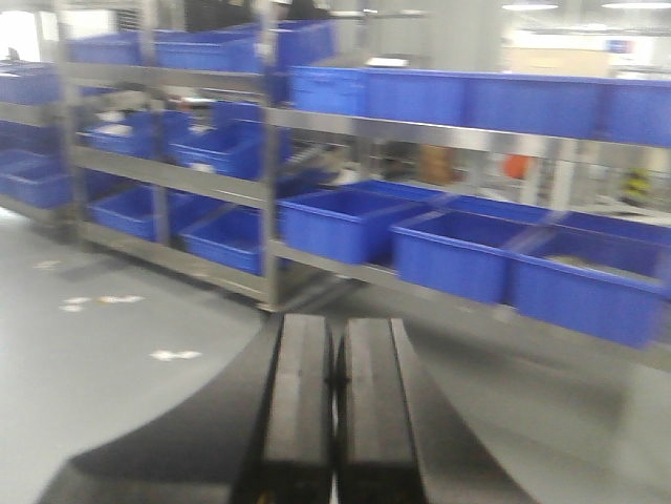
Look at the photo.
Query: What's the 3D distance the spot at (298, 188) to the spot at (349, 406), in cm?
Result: approx 207.3 centimeters
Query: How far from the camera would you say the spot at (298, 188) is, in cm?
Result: Estimated at 214.4 centimeters.
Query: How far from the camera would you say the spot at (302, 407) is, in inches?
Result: 3.3 inches.
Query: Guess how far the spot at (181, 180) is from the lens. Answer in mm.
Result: Around 2368 millimeters.
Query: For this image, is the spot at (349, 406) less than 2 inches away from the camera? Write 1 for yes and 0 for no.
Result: 0
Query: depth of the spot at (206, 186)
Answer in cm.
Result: The spot at (206, 186) sits about 229.5 centimeters away.
